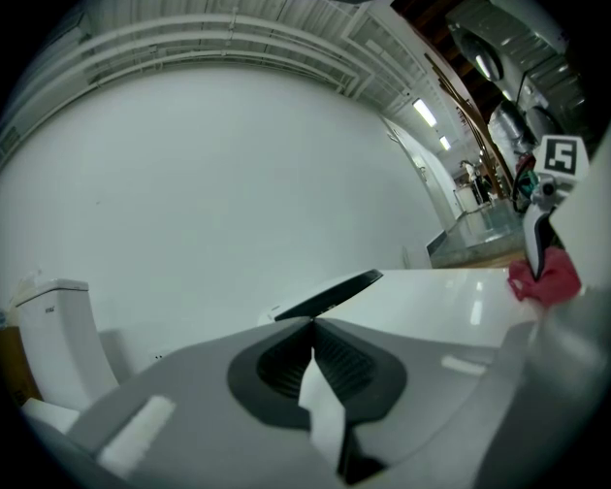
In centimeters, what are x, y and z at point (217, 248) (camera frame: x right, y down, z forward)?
(-28.2, 1.4, 43.2)

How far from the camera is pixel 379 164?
42.37 inches

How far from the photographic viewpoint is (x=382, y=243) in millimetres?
769

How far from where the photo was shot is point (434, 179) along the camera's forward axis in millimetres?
1906

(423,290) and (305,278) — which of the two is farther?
(305,278)

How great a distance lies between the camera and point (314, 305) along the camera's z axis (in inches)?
10.80

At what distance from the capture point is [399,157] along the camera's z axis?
54.89 inches

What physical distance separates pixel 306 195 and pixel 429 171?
2654 millimetres

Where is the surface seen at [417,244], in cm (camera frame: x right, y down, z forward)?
(85.5, 0.3, 95.7)

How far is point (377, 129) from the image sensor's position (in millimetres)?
1439

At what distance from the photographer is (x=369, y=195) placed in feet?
2.785

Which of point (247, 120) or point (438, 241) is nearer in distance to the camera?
point (247, 120)

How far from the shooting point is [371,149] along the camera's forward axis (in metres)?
1.114

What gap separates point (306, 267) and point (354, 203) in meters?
0.464

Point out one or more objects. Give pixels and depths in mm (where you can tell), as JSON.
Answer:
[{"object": "cloth", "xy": [547, 280]}, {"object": "lid", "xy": [431, 299], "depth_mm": 176}]

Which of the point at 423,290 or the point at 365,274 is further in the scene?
the point at 365,274

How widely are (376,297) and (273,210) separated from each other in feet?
1.509

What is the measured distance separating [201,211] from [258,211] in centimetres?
20.3
